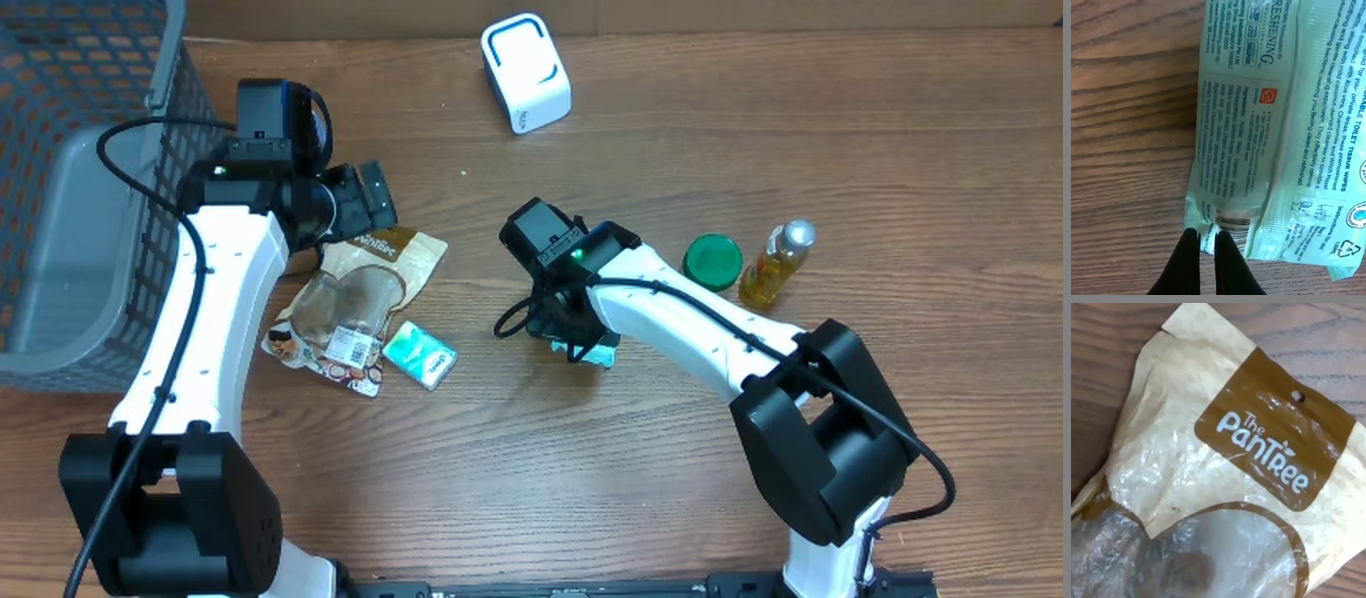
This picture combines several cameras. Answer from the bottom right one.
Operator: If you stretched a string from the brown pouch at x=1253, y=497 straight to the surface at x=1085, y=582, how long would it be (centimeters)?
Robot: 8
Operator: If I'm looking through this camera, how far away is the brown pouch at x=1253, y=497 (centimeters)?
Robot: 21
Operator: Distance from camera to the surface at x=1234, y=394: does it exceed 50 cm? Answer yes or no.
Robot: no
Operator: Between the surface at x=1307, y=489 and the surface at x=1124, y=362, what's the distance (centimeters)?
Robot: 11
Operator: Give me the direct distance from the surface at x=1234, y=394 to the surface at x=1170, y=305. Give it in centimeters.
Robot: 6
